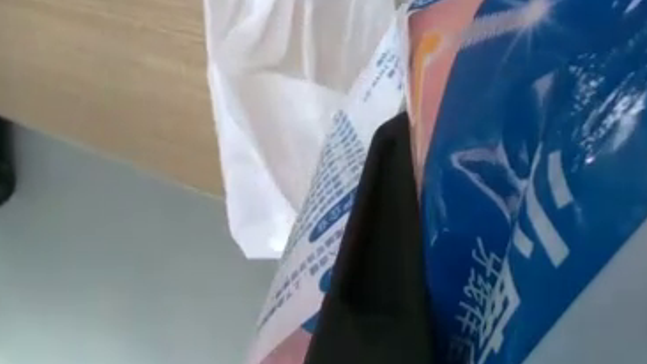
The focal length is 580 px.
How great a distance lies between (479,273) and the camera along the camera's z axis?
0.068 metres

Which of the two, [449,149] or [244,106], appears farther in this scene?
[244,106]

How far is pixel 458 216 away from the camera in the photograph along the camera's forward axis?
71mm

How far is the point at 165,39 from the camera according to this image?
1.345 ft

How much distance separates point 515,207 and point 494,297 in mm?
11

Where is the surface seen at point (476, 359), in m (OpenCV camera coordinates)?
(0.019, 0.022, 0.068)

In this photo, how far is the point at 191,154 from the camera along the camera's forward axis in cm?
41.3

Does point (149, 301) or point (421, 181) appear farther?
point (149, 301)

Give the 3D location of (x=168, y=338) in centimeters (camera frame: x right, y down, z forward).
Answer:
(-40.5, 41.7, 158.5)

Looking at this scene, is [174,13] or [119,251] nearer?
[174,13]

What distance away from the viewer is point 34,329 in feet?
6.270

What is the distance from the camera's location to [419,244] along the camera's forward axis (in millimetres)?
80

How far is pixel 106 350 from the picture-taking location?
1735mm

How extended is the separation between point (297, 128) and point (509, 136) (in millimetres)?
238

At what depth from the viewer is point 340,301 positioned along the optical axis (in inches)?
3.06

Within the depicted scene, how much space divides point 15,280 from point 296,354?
208.7 centimetres
